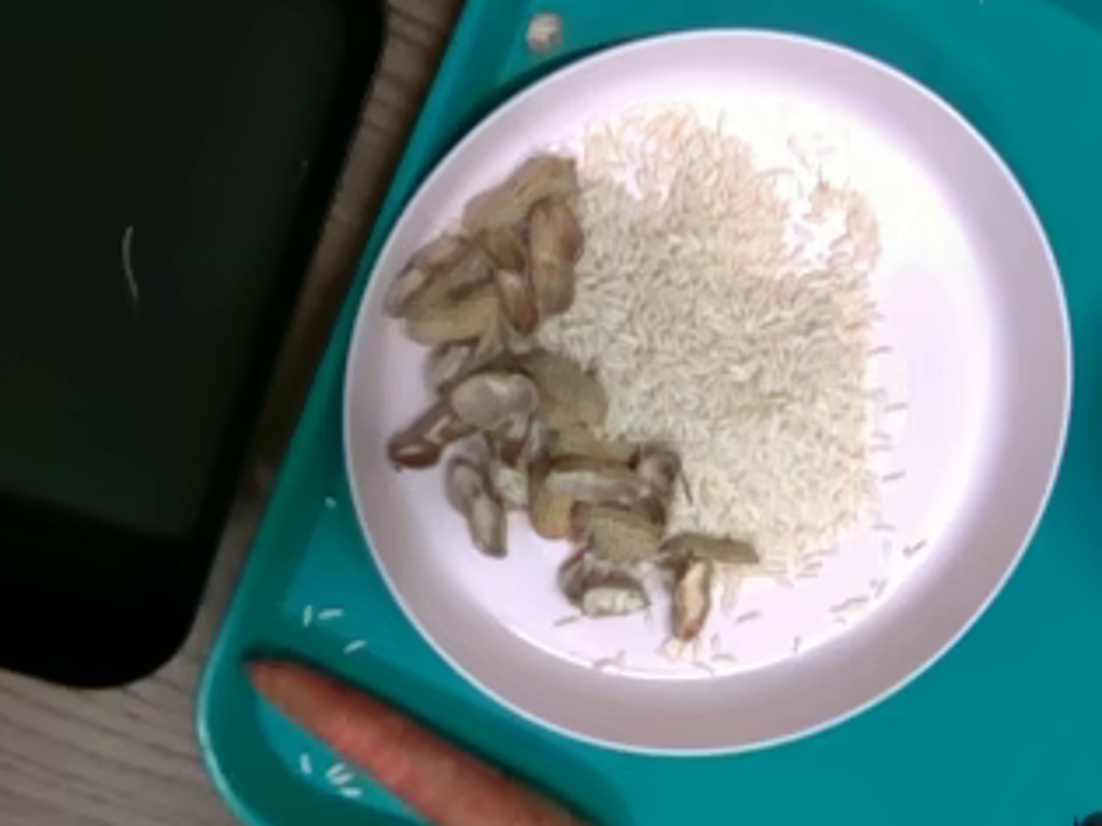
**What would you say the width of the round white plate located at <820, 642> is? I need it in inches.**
7.3in

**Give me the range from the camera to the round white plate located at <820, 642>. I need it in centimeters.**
32.3cm

